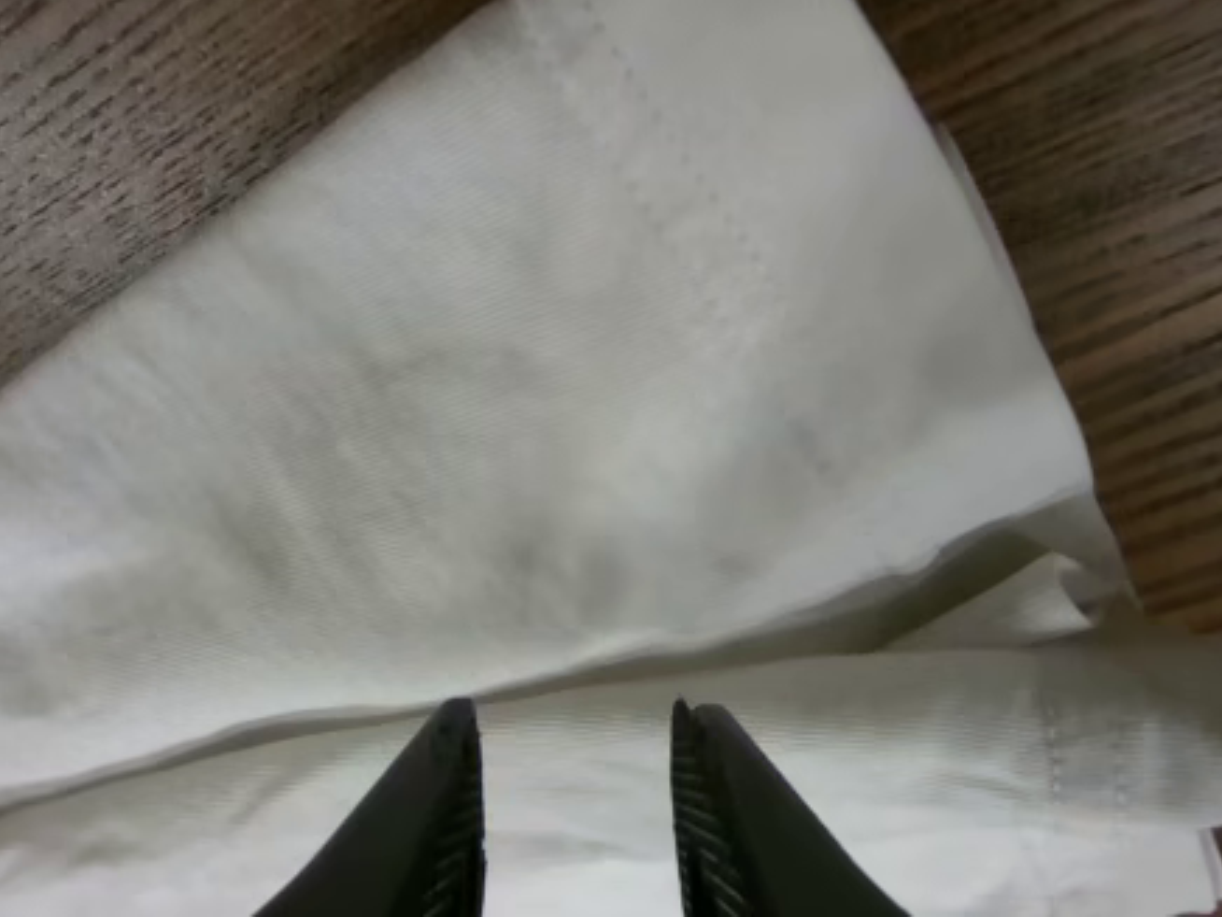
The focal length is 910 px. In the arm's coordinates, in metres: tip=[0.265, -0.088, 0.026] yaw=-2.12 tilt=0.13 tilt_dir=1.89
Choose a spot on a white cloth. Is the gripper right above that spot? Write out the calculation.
White cloth: at (578, 385)
Spot straight below the gripper: (618, 544)
Offset right in the picture ~ -0.005 m
Offset up in the picture ~ 0.024 m
Picture right, in the arm's axes = (cos(yaw), sin(yaw)) = (cos(-2.12), sin(-2.12)) = (-0.522, -0.853)
Picture up, in the arm's axes = (-sin(yaw), cos(yaw)) = (0.853, -0.522)
Move = offset right * picture right + offset up * picture up = -0.005 * (-0.522, -0.853) + 0.024 * (0.853, -0.522) = (0.023, -0.008) m
Goal = tip + move = (0.265, -0.088) + (0.023, -0.008) = (0.288, -0.096) m
Length of the move = sqrt(0.023**2 + (-0.008)**2) = 0.024 m
Lined up (within 0.02 m)? 0.024 >= 0.02, so no
